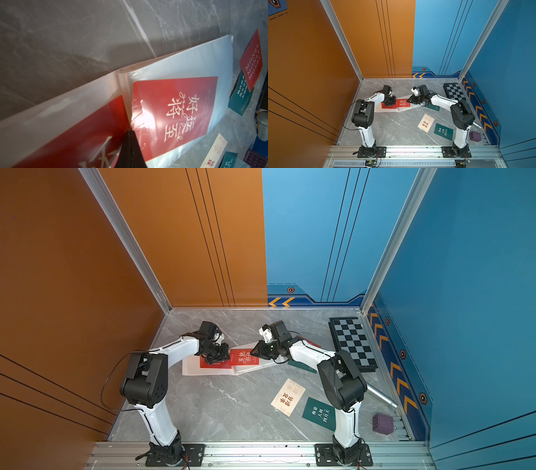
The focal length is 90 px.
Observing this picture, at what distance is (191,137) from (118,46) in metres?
0.167

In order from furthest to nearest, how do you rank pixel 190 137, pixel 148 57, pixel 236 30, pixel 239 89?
pixel 239 89
pixel 236 30
pixel 190 137
pixel 148 57

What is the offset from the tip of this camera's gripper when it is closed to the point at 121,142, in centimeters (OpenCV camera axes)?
(-1.0, 1.0, 0.6)

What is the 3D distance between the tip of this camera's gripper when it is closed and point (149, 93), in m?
0.044

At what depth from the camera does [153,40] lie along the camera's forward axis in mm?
114

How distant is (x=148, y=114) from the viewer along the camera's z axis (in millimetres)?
103

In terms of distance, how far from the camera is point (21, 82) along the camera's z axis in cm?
7.4

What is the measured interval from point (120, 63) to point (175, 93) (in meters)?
0.075

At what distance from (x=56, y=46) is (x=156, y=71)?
0.095 metres

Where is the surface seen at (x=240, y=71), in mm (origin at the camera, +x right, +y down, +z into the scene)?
(271, -26, 232)

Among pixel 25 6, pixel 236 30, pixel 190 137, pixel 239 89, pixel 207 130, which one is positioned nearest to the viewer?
pixel 25 6

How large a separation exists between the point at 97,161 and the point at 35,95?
80mm

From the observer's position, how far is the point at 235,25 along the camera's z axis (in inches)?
7.24

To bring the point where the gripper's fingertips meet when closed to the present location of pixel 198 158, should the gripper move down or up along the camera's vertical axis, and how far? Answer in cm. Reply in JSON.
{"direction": "down", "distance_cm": 12.3}

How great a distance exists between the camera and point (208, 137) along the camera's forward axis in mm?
232

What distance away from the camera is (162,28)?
11.7cm

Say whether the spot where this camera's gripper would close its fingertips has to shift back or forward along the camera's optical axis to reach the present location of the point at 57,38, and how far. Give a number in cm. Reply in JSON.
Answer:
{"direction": "back", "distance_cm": 1.8}

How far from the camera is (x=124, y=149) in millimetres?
70

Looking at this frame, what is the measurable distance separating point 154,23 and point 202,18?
0.295ft

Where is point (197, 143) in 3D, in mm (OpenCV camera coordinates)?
(151, 130, 213)

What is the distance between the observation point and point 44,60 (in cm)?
7.7

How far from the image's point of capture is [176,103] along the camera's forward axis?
0.385 feet

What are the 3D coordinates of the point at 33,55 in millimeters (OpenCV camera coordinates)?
(-77, -20, 73)

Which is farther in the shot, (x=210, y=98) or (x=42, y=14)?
(x=210, y=98)

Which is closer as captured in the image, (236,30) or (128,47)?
(128,47)

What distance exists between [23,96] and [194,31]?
209mm

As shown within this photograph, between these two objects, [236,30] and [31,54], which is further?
[236,30]
